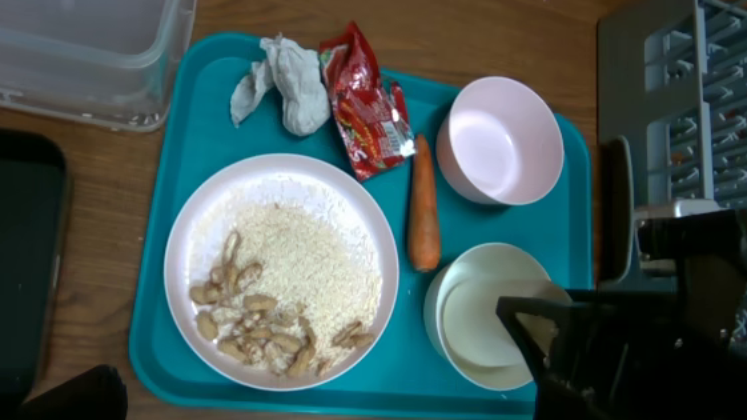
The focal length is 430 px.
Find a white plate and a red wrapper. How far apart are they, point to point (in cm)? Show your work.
White plate: pixel (272, 178), depth ≈ 35.9 cm
Red wrapper: pixel (373, 124), depth ≈ 37.7 cm
Gap across the image ≈ 9.9 cm
Depth gap = 37.7 - 35.9 = 1.8 cm
Straight-line distance = √(gap across the image² + depth gap²) = √(9.9² + 1.8²) = 10.1 cm
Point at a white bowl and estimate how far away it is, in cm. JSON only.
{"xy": [499, 144], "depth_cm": 42.7}
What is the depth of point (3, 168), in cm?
31.4
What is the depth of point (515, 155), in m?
0.43
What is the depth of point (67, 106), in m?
0.33
